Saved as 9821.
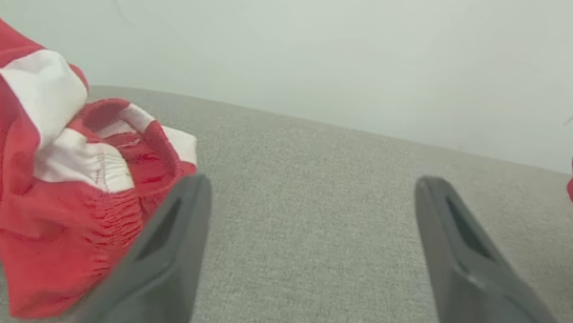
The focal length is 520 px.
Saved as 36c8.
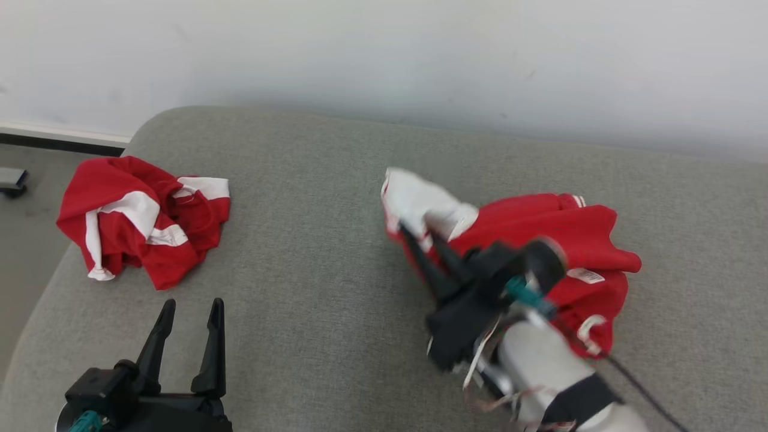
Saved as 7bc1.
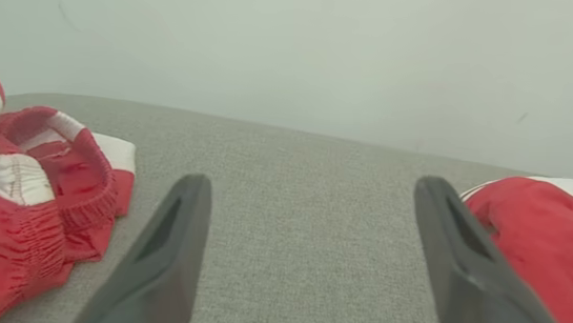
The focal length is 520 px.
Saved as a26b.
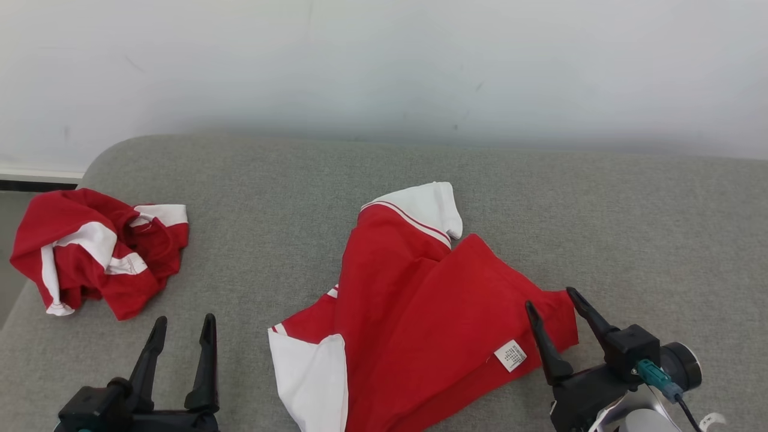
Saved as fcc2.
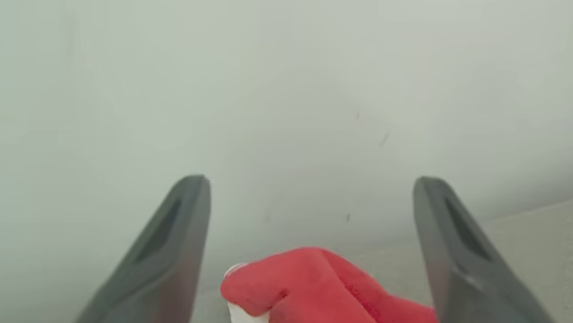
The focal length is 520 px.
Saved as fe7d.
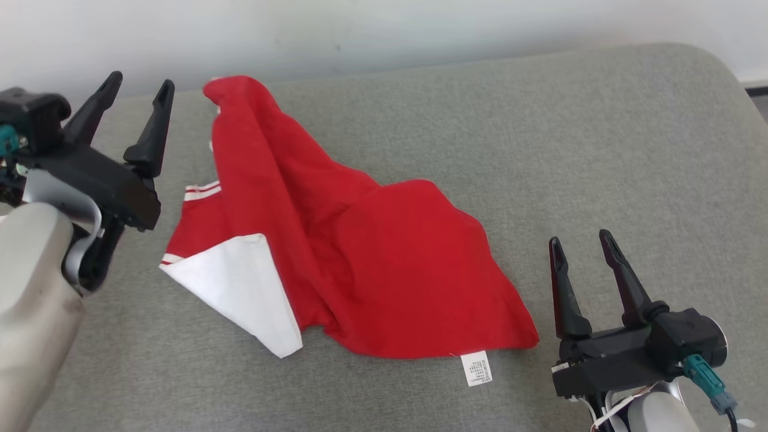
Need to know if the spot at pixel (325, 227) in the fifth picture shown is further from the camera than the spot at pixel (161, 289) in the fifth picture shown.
yes
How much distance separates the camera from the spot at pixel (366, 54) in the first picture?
62.0 centimetres
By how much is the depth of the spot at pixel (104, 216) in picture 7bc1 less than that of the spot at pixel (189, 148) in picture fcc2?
14.7 centimetres
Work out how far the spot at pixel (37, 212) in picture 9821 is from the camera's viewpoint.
20.5 centimetres
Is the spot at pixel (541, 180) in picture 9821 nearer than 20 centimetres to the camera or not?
no
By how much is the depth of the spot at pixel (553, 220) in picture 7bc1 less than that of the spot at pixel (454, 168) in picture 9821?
15.6 centimetres
